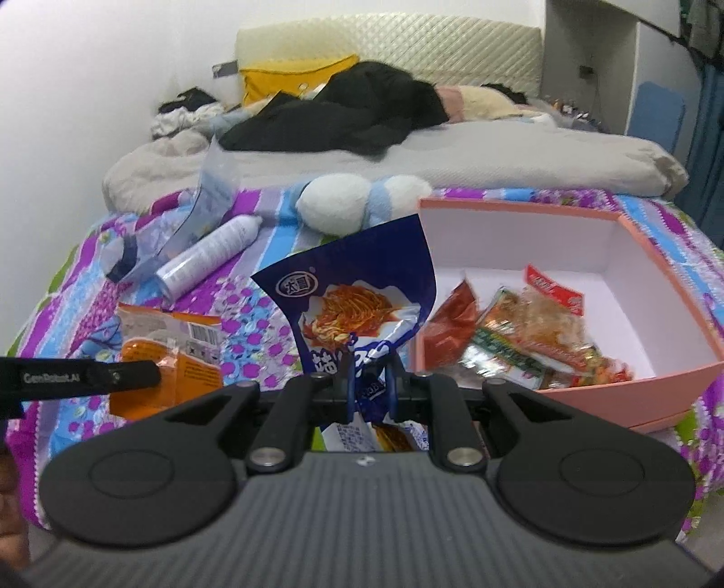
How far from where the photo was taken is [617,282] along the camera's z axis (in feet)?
1.409

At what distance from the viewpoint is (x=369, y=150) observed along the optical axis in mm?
785

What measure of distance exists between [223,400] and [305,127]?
2.743ft

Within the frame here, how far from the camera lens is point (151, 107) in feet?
4.744

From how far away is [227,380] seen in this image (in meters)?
0.361

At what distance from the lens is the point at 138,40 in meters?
1.136

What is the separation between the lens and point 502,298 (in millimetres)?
417

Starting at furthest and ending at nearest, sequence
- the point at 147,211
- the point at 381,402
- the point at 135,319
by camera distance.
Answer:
the point at 147,211, the point at 135,319, the point at 381,402

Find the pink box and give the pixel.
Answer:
(670, 380)

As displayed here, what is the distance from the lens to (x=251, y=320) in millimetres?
451

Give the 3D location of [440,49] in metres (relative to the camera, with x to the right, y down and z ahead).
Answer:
(0.409, -1.306, 1.548)

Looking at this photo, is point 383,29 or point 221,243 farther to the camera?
point 383,29

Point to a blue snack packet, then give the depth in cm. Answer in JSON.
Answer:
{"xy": [362, 290], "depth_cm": 15.6}

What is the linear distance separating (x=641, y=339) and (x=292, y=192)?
0.648 metres

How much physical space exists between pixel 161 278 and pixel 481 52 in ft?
6.430

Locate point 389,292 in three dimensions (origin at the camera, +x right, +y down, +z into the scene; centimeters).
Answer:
(1.0, 0.6, 14.9)

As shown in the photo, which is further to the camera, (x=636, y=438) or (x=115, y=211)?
(x=115, y=211)

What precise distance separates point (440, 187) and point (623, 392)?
0.534 meters

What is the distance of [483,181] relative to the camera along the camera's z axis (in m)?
0.649
